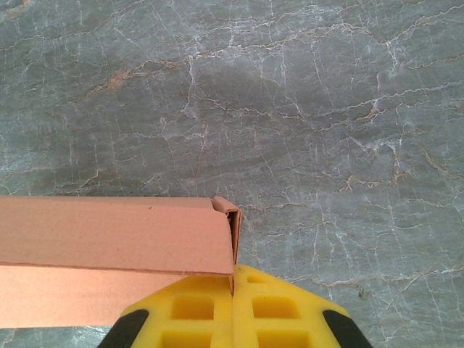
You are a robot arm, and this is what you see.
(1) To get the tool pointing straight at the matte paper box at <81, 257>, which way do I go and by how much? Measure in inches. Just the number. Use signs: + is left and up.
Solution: (+1.6, +0.8)
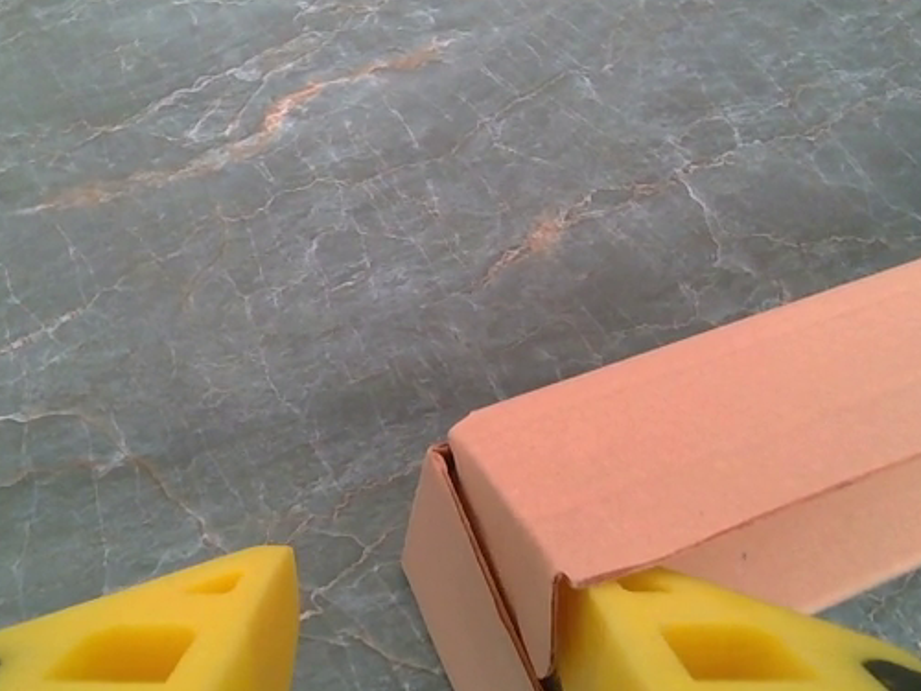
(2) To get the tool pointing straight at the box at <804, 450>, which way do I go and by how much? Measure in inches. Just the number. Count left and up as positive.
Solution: (-1.9, +0.6)
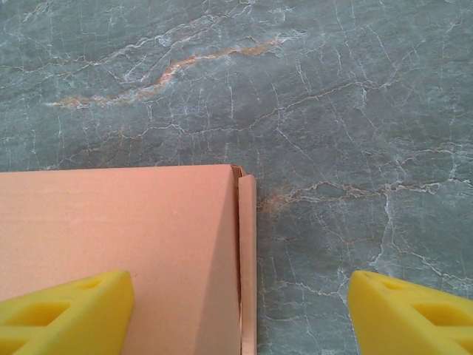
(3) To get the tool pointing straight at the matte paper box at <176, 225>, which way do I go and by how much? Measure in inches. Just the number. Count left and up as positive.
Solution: (+1.0, +0.2)
